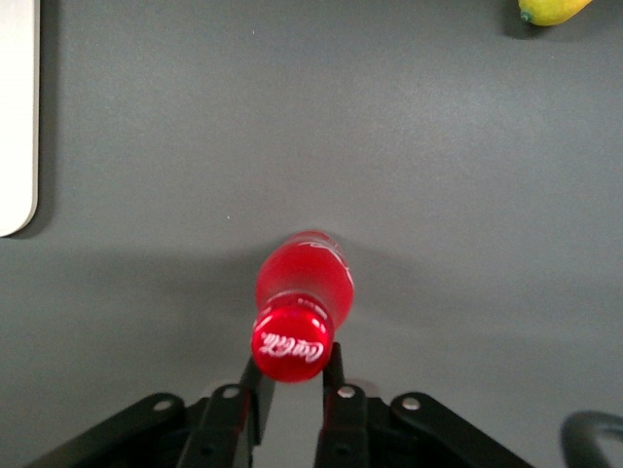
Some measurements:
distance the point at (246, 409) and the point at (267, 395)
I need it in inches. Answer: 1.7 in
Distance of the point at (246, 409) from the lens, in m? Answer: 0.115 m
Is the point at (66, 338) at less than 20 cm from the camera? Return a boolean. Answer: false
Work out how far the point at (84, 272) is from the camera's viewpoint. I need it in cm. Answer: 30.7 cm
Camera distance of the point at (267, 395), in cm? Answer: 15.5 cm
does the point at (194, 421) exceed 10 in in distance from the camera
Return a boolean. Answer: false
